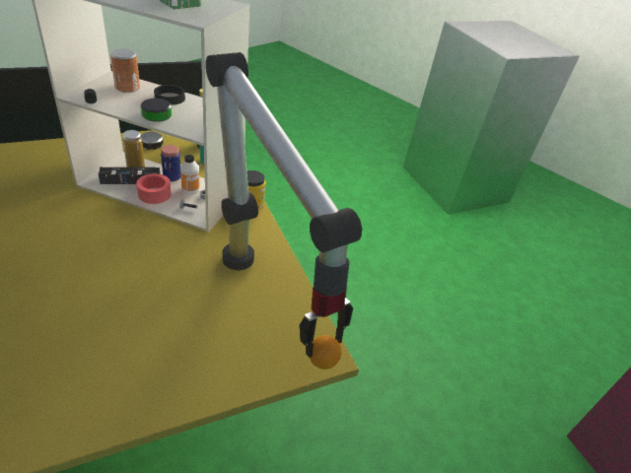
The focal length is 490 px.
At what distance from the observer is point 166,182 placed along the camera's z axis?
1606 mm

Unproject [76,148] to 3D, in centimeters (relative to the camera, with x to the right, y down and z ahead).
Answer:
(-76.6, -28.3, 155.9)

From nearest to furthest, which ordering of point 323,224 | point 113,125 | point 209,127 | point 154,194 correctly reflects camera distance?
point 323,224, point 209,127, point 154,194, point 113,125

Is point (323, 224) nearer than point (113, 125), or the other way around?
point (323, 224)

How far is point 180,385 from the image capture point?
1121 mm

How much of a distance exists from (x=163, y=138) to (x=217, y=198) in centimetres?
56.7

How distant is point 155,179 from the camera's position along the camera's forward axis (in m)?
1.64

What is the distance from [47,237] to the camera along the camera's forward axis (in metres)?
1.43

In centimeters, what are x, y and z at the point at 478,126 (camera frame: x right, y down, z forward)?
(89.8, -60.5, 267.9)

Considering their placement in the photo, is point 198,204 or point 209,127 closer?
point 209,127

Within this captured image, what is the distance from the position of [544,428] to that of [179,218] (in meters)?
1.67

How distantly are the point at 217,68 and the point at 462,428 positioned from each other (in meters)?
1.64

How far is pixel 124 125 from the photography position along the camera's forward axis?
2.08 metres

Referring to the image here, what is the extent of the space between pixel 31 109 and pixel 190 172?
80.9 cm

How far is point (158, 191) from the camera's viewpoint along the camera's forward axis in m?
1.57

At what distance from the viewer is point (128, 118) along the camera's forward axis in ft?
4.53

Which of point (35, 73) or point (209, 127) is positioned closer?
point (209, 127)

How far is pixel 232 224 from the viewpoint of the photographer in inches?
51.68

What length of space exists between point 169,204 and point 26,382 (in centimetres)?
69.3

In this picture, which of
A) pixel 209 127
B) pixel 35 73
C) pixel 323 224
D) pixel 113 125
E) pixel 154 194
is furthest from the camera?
pixel 35 73

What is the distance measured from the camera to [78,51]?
4.722 ft

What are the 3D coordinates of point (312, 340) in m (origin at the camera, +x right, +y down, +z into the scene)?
(-0.007, 0.226, 1.058)

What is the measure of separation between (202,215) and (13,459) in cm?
83.5
